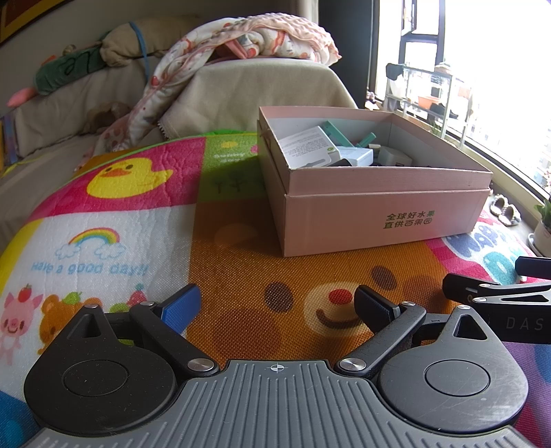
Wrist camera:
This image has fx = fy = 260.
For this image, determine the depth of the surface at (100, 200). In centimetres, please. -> 24.6 cm
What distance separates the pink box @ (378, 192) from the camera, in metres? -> 0.162 m
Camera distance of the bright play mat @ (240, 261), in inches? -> 7.2 in
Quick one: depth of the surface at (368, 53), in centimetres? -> 85.0 cm
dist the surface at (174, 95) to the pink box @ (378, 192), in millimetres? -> 438 mm
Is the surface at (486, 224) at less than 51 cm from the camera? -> yes
